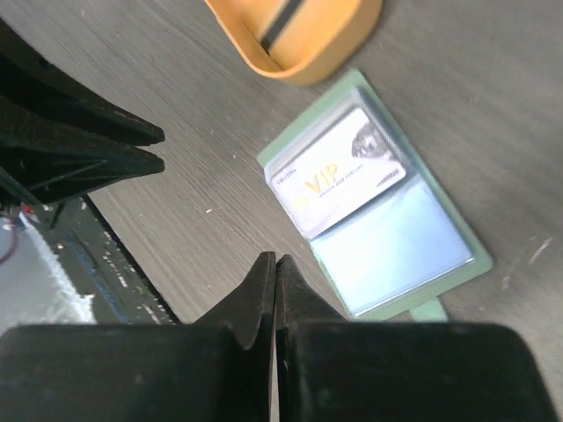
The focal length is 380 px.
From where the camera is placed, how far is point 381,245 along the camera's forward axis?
10.29 inches

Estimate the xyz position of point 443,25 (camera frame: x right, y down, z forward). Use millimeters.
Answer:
(102, -117, 238)

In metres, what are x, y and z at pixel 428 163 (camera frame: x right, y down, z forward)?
(0.096, -0.031, 0.248)

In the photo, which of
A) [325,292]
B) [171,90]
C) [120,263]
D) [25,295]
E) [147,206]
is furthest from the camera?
[25,295]

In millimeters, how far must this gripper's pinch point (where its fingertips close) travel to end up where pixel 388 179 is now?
125

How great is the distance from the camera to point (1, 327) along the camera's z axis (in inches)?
24.11

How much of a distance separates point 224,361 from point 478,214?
23.4cm

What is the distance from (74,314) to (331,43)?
1.491ft

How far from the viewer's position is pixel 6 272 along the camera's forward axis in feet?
1.927

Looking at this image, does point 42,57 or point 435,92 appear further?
point 435,92

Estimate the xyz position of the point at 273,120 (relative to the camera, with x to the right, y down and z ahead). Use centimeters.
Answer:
(-0.7, -7.3, 31.0)

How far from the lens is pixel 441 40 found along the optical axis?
0.784 ft

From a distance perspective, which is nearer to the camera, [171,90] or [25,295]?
[171,90]

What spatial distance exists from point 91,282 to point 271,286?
16.74 inches

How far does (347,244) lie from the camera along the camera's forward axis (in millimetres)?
271

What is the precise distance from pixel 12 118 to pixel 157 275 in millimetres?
247

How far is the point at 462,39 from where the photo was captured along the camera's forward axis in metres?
0.232

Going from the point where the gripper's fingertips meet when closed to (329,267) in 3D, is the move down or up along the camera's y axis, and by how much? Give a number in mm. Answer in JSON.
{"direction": "down", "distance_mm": 22}

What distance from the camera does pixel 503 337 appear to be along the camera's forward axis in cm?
3.3

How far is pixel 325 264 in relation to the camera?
0.926 ft

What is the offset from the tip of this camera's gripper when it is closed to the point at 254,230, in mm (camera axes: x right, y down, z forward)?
(-20, -3, 178)

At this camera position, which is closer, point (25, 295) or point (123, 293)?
point (123, 293)

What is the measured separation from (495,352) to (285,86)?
29.2 cm

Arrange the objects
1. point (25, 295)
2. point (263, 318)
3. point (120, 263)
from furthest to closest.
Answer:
point (25, 295) → point (120, 263) → point (263, 318)

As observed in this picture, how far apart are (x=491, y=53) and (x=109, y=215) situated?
15.78 inches

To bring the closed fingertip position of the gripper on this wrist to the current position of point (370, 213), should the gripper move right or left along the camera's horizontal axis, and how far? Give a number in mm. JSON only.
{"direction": "right", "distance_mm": 64}

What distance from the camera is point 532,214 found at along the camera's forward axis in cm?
21.8
